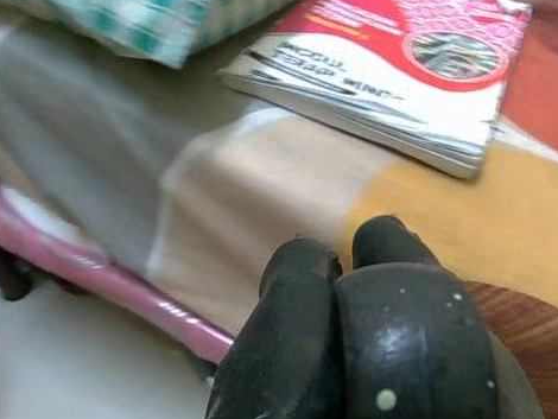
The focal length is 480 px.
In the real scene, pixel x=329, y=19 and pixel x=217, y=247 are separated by 23 centimetres, point to point.
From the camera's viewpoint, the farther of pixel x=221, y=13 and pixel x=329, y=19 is pixel x=329, y=19.
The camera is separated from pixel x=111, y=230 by 48 centimetres.
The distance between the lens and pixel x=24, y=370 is 80 centimetres.
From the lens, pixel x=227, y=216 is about 38 centimetres away.
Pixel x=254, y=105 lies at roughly 36 centimetres from the camera.
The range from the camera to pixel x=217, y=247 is 41 centimetres.
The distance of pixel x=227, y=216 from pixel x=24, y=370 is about 61 centimetres.
